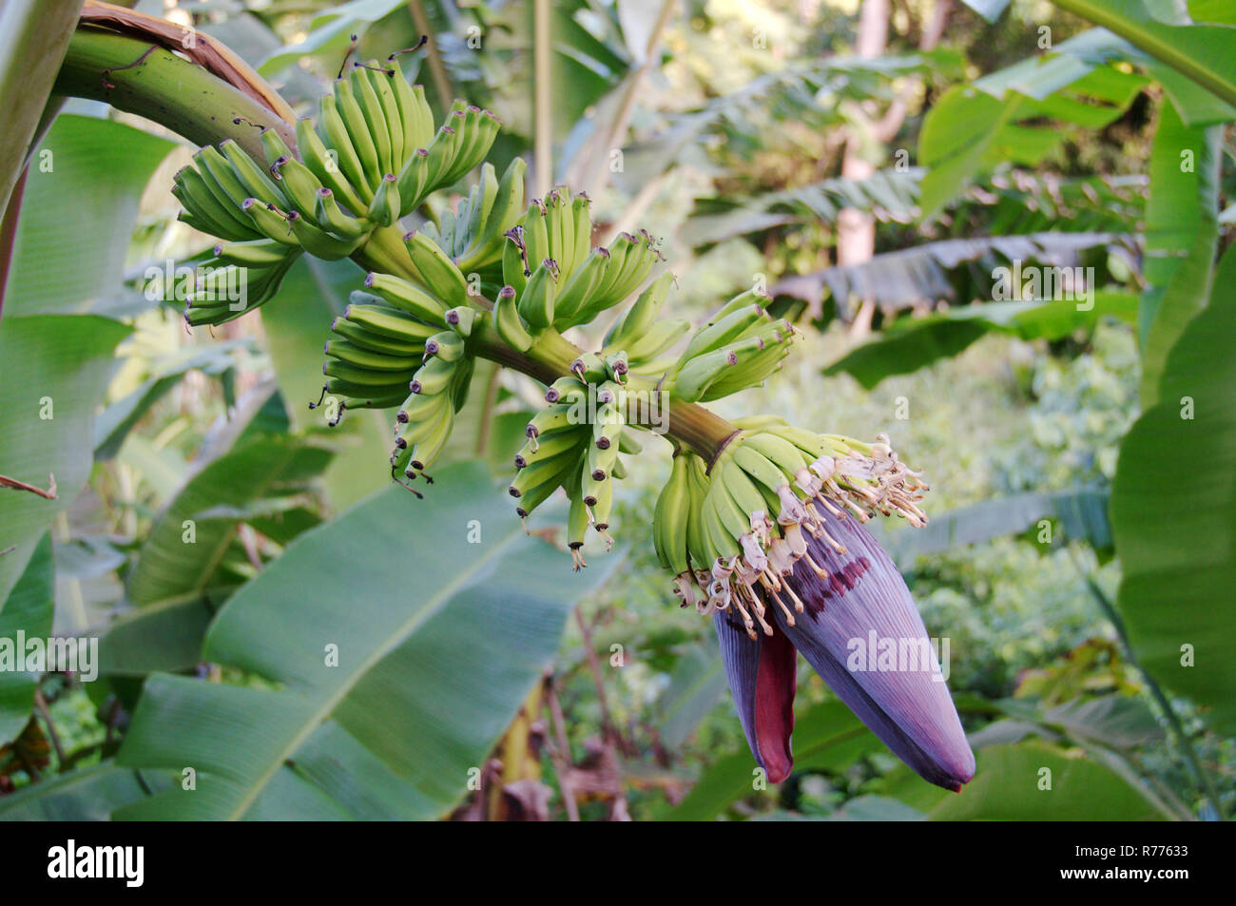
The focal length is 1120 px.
For a two-finger grasp, how wide is the green banana at 408,298 (centimetres)?
Answer: Roughly 2.1 centimeters.
Estimate the distance from the camera to the purple banana blossom. [centimetres]
Answer: Roughly 78.7 centimeters.
Guess how far the banana bunch at 334,180 is from the lens. [centimetres]
Answer: Roughly 86.0 centimeters.
Checking: how far is the green banana at 408,298 from my camera right now (centimetres)?
Answer: Roughly 85.2 centimeters.
Based on this photo, what's the distance between the banana bunch at 334,180 and the green banana at 408,298 (centimetres)?
Answer: Roughly 10.9 centimeters.
